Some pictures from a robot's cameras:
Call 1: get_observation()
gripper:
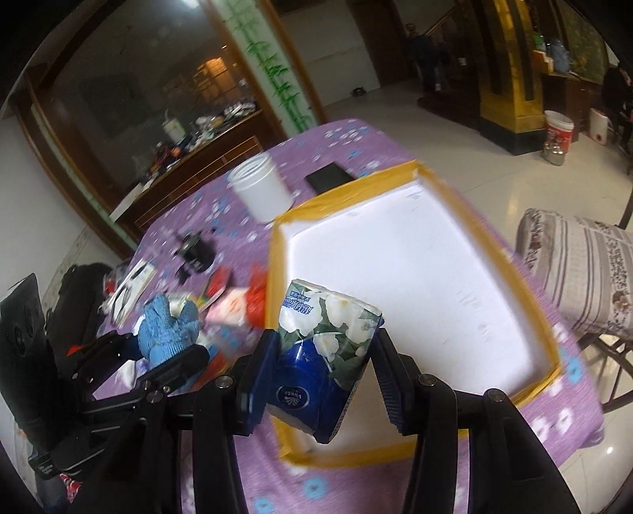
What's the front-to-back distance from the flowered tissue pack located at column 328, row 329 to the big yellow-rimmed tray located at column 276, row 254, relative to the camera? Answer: 20.1 centimetres
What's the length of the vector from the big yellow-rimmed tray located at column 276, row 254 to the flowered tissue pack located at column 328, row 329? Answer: 21.6 centimetres
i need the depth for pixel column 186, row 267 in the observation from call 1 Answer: 42.7 centimetres
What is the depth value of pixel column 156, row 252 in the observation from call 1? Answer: 57.9 centimetres
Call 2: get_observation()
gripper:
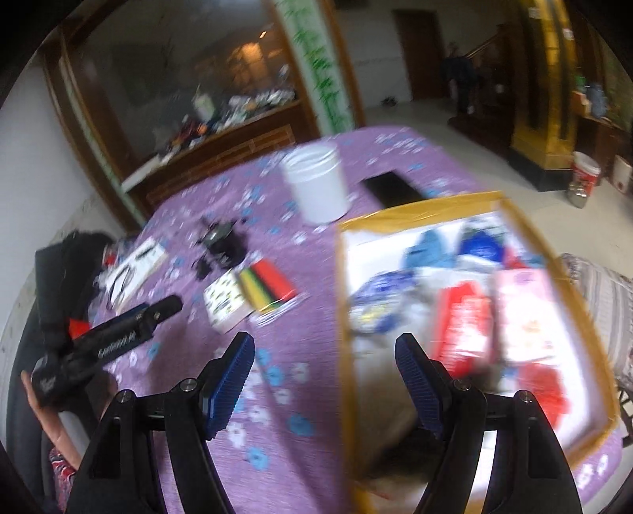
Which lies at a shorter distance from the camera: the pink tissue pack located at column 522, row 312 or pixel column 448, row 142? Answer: the pink tissue pack located at column 522, row 312
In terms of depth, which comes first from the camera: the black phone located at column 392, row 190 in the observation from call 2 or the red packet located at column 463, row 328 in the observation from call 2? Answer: the red packet
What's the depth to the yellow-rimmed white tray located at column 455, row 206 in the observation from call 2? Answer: 26.8 centimetres
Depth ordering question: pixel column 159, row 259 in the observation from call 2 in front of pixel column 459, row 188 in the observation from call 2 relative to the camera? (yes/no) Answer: no
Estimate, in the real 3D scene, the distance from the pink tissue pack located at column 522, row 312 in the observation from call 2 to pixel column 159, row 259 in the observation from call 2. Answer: 60.8 centimetres
